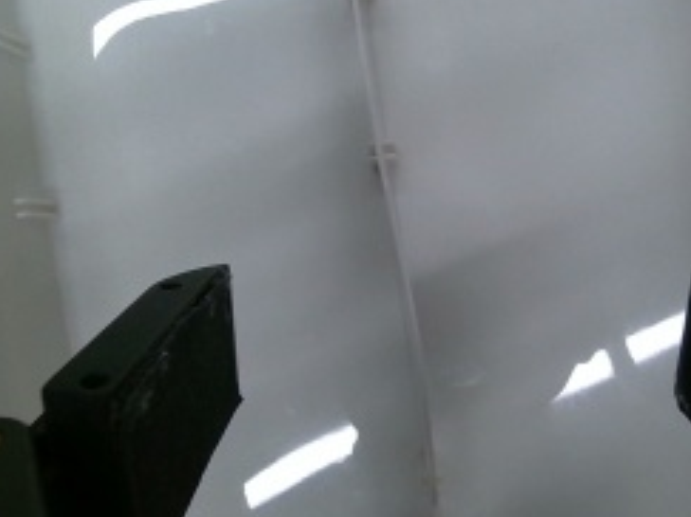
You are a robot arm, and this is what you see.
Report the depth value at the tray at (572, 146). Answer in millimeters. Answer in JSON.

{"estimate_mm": 138}

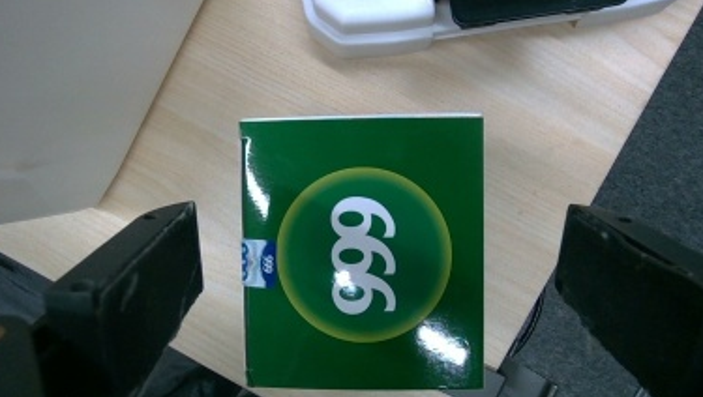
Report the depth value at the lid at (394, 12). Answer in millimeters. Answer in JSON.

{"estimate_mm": 171}

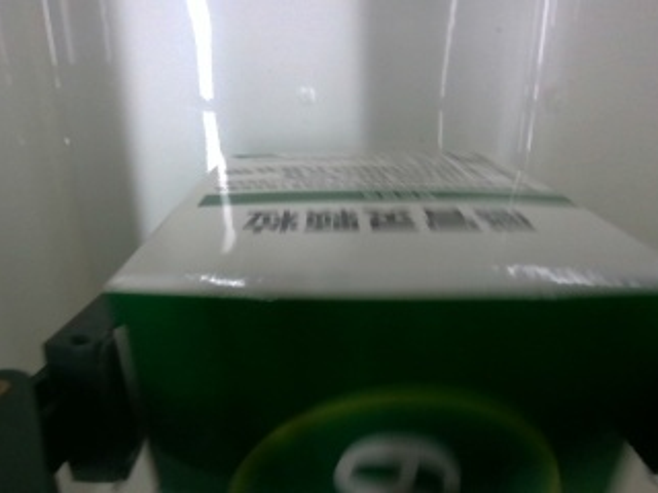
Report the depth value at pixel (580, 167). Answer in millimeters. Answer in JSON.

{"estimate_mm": 157}

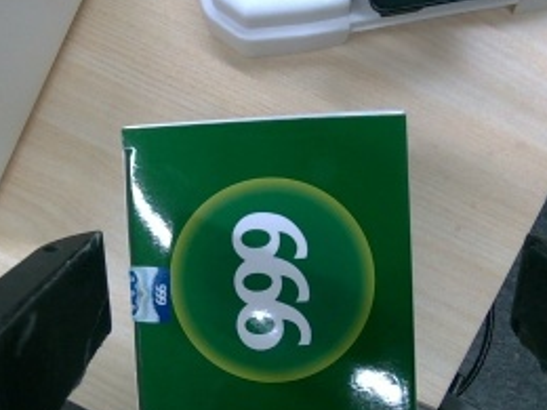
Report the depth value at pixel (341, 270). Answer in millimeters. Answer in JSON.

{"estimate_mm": 119}

